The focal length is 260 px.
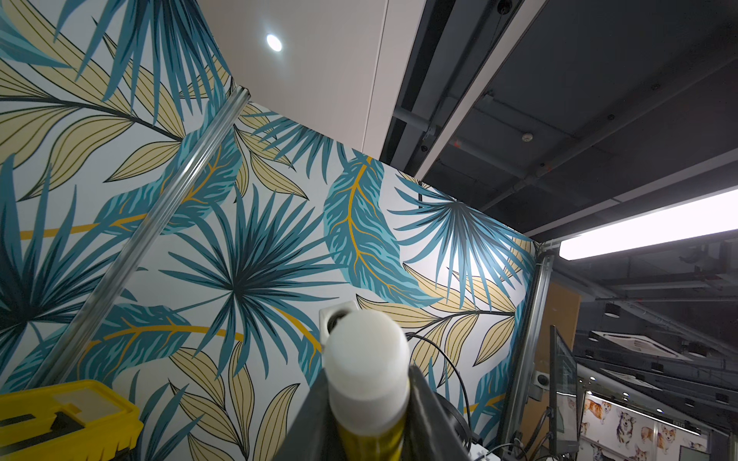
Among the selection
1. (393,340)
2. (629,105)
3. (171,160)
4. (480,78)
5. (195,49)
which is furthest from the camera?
(629,105)

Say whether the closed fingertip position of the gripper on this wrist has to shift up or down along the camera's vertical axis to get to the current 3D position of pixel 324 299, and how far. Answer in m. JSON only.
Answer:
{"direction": "down", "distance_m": 0.121}

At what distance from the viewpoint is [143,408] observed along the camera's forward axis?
22.61 inches

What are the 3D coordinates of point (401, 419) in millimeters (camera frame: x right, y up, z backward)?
(10, -50, -73)

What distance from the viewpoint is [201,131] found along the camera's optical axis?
711 mm

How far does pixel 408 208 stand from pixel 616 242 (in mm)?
488

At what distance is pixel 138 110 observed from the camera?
53.1 cm

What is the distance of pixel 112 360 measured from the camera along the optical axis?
59.0cm

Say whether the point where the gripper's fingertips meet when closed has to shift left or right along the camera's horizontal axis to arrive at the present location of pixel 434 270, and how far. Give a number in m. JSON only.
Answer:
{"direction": "right", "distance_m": 0.189}

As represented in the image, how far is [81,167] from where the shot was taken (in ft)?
1.555

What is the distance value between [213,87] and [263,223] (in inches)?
14.44

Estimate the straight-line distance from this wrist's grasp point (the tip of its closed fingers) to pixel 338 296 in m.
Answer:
0.602

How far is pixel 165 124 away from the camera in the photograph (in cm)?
60.0

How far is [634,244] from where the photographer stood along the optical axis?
0.553 m

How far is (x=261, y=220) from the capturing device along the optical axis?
704 mm

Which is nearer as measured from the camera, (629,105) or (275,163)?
(275,163)

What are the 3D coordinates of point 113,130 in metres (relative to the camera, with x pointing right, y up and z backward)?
(-0.494, 0.182, -0.501)

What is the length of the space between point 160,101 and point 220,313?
0.475 m

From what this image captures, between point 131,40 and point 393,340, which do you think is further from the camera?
point 131,40

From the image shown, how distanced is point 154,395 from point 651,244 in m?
1.112

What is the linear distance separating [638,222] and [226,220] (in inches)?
38.09

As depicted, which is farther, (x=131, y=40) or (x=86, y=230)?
(x=86, y=230)

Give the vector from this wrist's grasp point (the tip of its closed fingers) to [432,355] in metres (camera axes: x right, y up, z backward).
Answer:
(0.169, -0.258, -0.584)

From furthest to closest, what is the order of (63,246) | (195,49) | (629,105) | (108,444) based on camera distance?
(629,105)
(195,49)
(63,246)
(108,444)

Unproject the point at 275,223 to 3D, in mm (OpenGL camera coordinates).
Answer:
(-254, 16, -707)

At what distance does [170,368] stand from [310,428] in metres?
0.739

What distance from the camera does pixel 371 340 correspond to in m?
0.066
